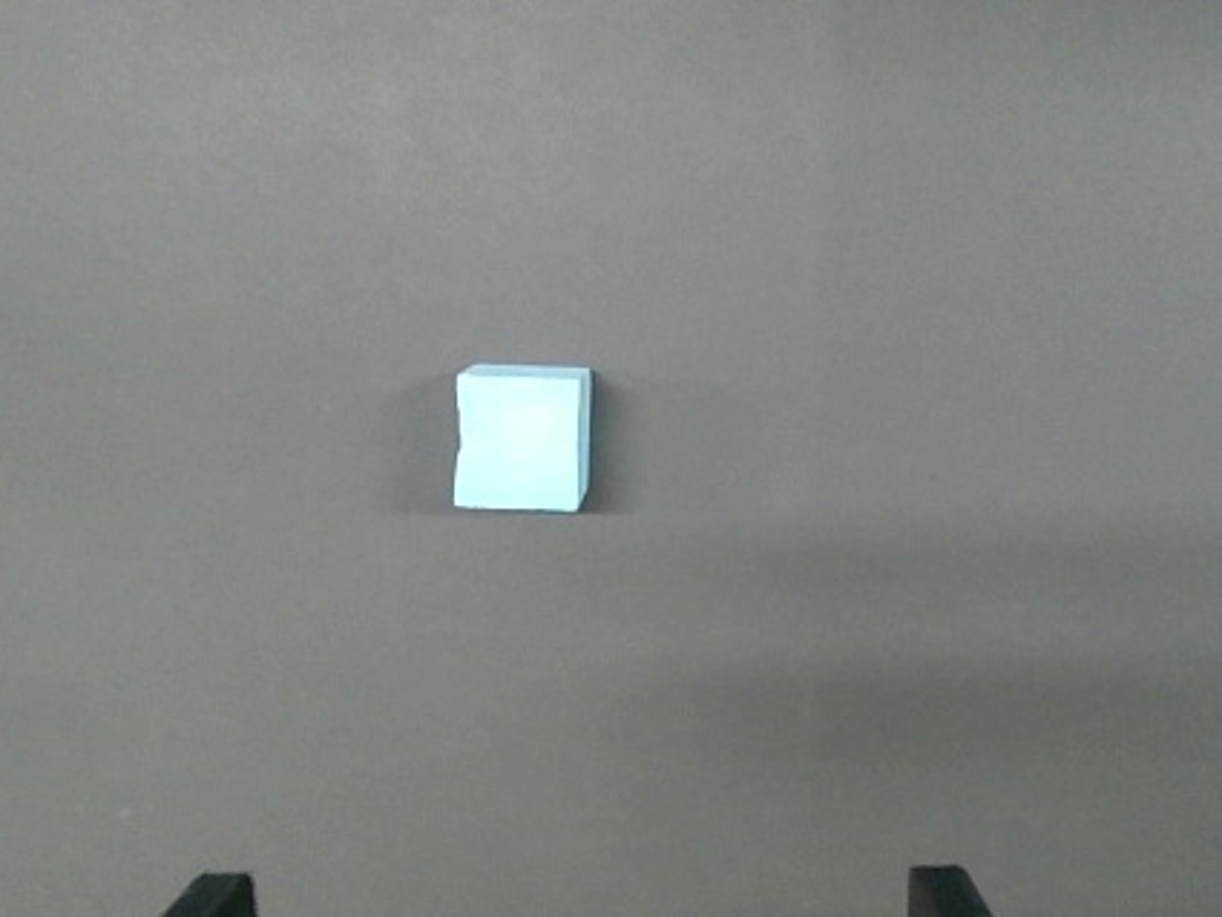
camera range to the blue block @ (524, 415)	512 mm.
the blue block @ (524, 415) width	59 mm.
